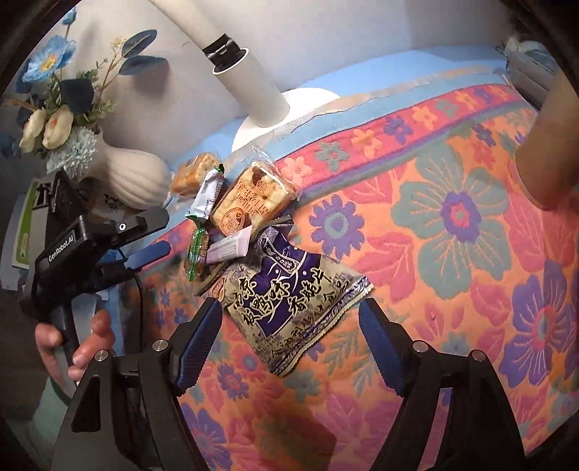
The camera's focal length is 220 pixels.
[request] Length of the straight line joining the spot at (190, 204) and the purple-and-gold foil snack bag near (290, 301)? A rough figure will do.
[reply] 204 mm
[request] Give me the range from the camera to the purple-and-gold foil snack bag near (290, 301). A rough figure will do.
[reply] 163 mm
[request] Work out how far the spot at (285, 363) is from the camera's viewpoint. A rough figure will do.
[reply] 175 mm
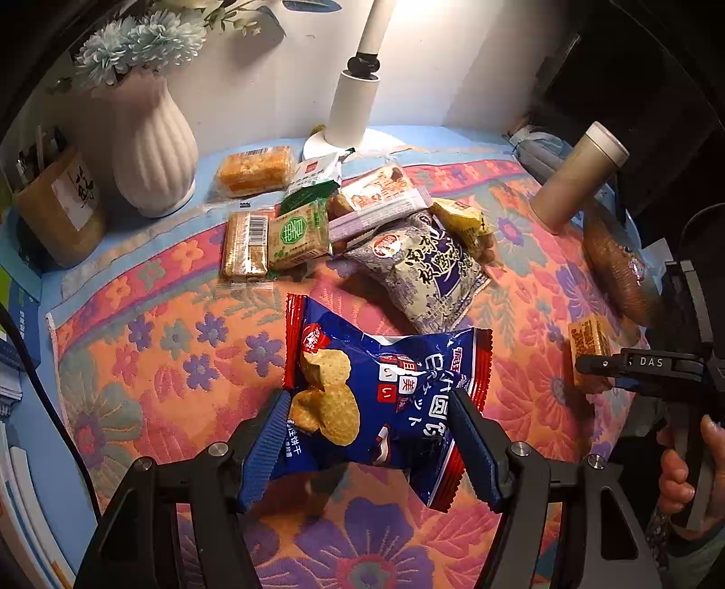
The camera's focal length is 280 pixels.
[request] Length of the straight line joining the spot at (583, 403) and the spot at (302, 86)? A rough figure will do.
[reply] 517 mm
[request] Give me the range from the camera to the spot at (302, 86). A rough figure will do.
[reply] 258 mm
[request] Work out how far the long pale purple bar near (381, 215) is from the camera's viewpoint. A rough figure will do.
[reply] 211 mm
